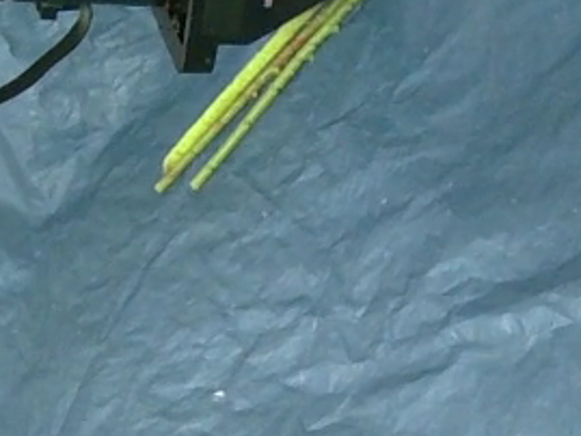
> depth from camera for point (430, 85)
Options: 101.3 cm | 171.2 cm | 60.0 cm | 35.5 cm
35.5 cm
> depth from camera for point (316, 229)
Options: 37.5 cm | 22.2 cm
37.5 cm
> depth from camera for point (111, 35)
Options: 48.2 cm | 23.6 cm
48.2 cm
